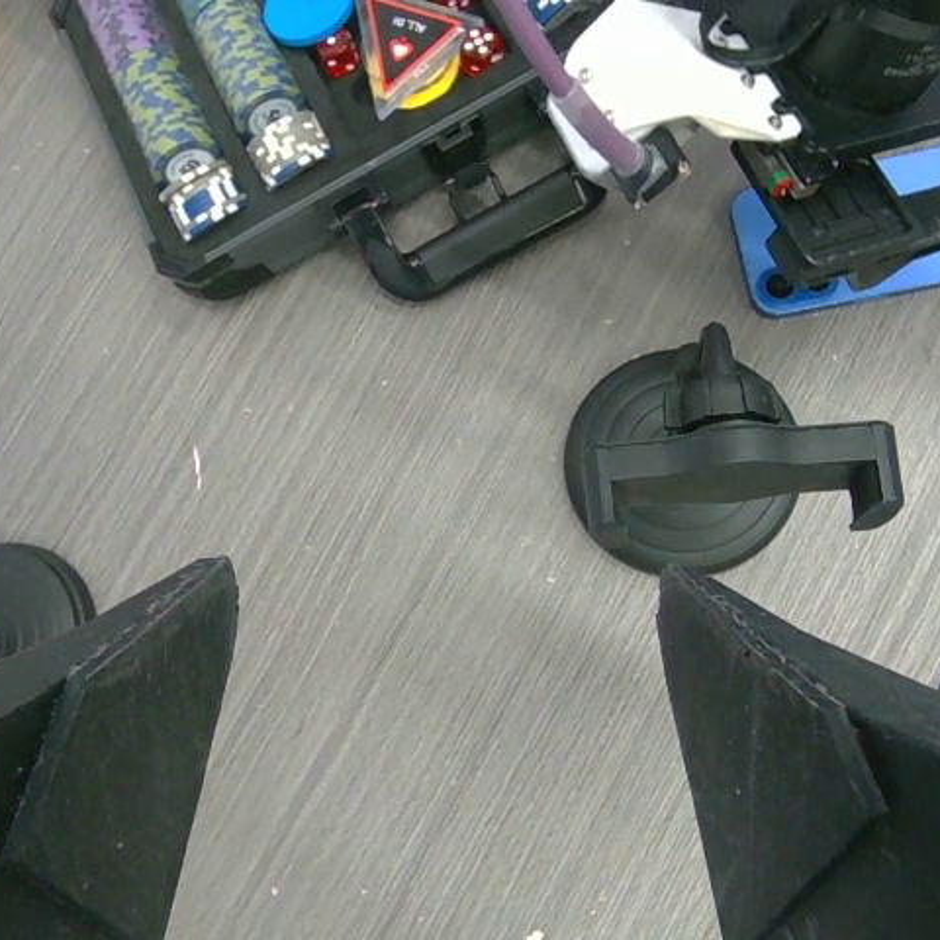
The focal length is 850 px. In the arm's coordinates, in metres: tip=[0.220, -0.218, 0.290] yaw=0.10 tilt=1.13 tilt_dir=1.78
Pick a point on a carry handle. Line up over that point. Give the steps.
Carry handle: pixel (529, 214)
Going straight down, the gripper lands at: (565, 646)
Gap right in the picture ≈ -0.009 m
Gap up in the picture ≈ 0.218 m
Picture right, in the arm's axes = (cos(yaw), sin(yaw)) = (cos(0.10), sin(0.10)) = (0.995, 0.100)
Picture up, in the arm's axes = (-sin(yaw), cos(yaw)) = (-0.100, 0.995)
Move = gap right × picture right + gap up × picture up = -0.009 × (0.995, 0.100) + 0.218 × (-0.100, 0.995) = (-0.031, 0.216) m
Goal = tip + move = (0.220, -0.218) + (-0.031, 0.216) = (0.189, -0.002) m
Length of the move = √((-0.031)² + 0.216²) = 0.218 m
Lined up to begin with (within 0.02 m)? 0.218 ≥ 0.02, so no
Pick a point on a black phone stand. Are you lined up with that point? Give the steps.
Black phone stand: pixel (4, 598)
Going straight down, the gripper lands at: (565, 646)
Gap right in the picture ≈ -0.298 m
Gap up in the picture ≈ 0.026 m
Picture right, in the arm's axes = (cos(yaw), sin(yaw)) = (cos(0.10), sin(0.10)) = (0.995, 0.100)
Picture up, in the arm's axes = (-sin(yaw), cos(yaw)) = (-0.100, 0.995)
Move = gap right × picture right + gap up × picture up = -0.298 × (0.995, 0.100) + 0.026 × (-0.100, 0.995) = (-0.299, -0.004) m
Goal = tip + move = (0.220, -0.218) + (-0.299, -0.004) = (-0.079, -0.222) m
Length of the move = √((-0.299)² + (-0.004)²) = 0.299 m
Lined up (within 0.02 m)? 0.299 ≥ 0.02, so no
